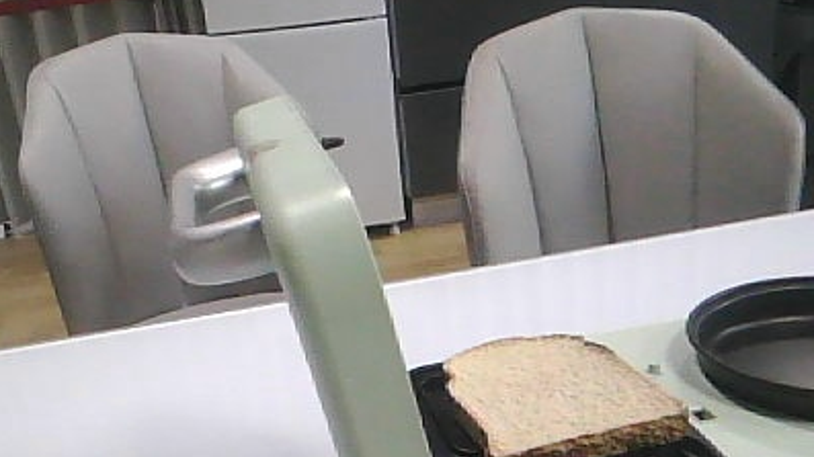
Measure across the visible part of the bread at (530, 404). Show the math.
Actual span ≈ 10.4 cm
Edges: (463, 420), (647, 377)
Apparent span = √((647 - 463)² + (420 - 377)²) = 189 px
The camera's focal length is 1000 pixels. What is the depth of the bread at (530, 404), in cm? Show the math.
Distance = focal length · actual span / apparent span = 1000 · 10.4 / 189 = 55.0 cm
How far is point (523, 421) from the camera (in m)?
0.523
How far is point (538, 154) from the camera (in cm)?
140.8
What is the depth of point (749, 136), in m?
1.368
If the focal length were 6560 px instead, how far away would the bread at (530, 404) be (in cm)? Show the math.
Distance = focal length · actual span / apparent span = 6560 · 10.4 / 189 = 361.0 cm
